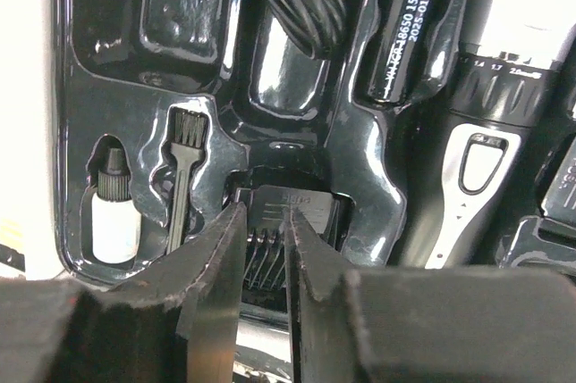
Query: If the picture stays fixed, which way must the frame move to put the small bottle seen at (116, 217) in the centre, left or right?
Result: left
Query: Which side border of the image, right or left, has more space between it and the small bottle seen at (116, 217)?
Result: right
